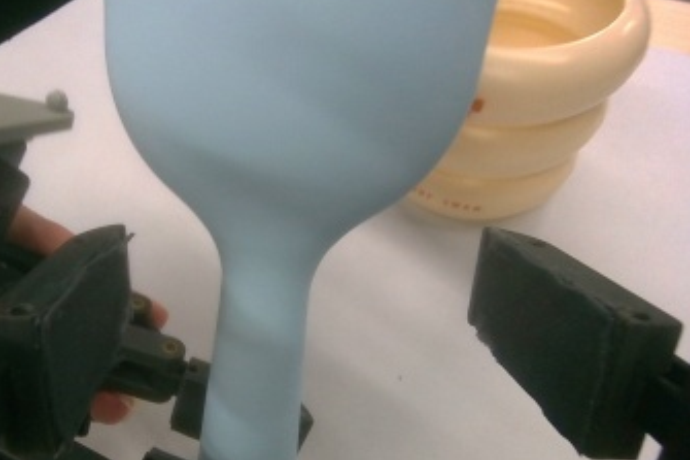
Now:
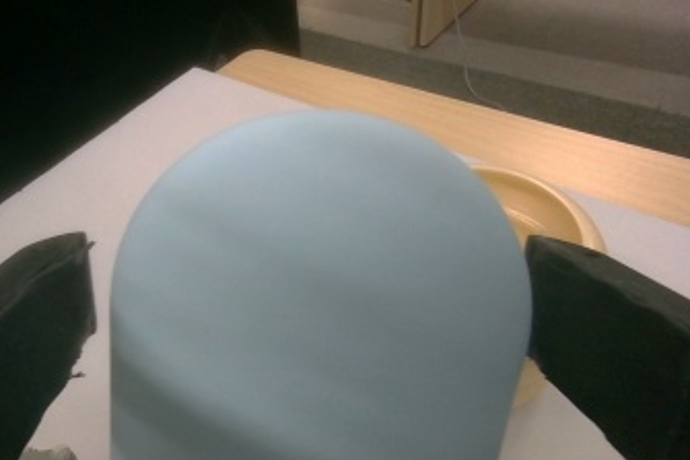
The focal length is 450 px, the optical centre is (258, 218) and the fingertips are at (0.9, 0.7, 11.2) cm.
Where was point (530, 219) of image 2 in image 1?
[553, 6]
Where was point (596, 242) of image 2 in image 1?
[636, 31]
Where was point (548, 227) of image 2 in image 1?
[576, 10]
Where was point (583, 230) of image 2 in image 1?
[630, 1]
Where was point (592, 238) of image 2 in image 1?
[635, 18]
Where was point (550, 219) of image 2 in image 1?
[585, 2]
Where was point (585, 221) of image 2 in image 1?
out of view
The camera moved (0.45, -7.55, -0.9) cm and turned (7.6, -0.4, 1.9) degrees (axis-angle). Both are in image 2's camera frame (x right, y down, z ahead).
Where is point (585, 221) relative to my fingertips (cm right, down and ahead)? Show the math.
In image 1: out of view, so can't triangulate
Depth ≈ 19.2 cm
Right of the camera ≈ 14.1 cm
Down from the camera ≈ 0.2 cm
From the fingertips = (right, down, depth) − fingertips = (14.1, 0.2, 19.2) − (0.9, 0.7, 11.2) = (13.2, -0.5, 8.0) cm
Between the fingers? no
